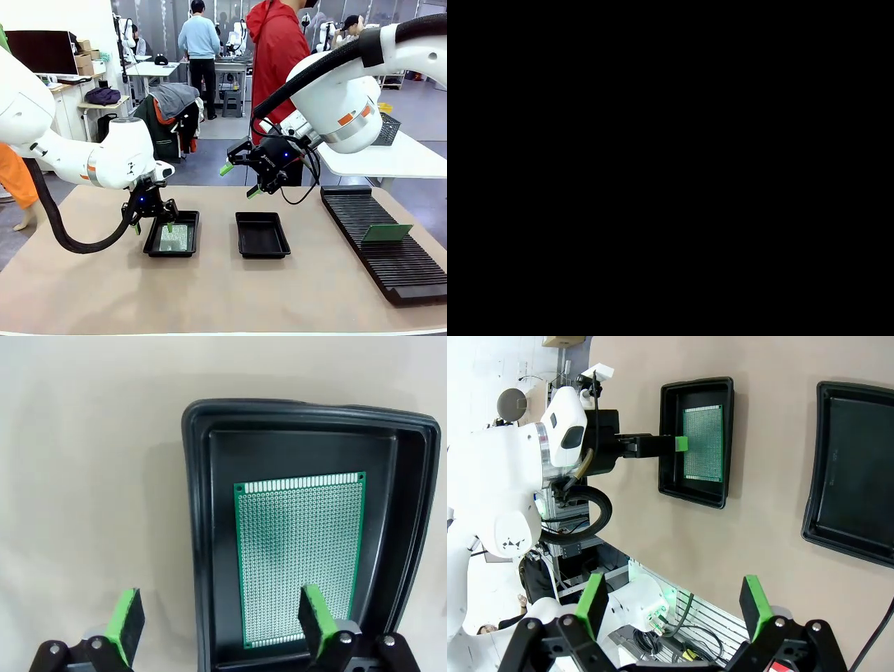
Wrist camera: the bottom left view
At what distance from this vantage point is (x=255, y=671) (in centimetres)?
19.3

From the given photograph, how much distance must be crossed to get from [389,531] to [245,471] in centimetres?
10.4

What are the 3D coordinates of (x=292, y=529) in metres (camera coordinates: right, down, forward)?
(0.040, 0.015, 0.169)

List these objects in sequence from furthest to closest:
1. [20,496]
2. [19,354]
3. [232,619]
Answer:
[232,619]
[20,496]
[19,354]

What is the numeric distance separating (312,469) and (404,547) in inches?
3.10

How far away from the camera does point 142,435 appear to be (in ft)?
0.47

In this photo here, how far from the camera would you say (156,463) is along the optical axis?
150mm

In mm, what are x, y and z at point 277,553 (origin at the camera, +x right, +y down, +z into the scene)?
(32, 29, 173)

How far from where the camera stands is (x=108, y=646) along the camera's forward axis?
0.305ft

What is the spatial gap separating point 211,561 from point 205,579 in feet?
0.07

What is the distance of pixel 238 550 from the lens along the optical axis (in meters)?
0.17

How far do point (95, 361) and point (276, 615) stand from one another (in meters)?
0.19

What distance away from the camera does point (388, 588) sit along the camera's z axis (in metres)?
0.17

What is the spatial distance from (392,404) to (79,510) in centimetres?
19.5

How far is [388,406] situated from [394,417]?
1.48 inches

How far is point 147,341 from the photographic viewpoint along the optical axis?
0.13 meters

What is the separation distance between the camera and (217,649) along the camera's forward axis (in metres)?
0.19

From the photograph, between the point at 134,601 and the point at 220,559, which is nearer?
the point at 134,601

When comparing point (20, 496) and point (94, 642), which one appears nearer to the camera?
point (94, 642)

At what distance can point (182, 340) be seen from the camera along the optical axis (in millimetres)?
132

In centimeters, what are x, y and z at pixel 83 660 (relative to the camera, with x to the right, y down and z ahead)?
(-5.0, 5.6, 8.8)

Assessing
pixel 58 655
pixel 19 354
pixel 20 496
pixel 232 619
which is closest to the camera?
pixel 58 655
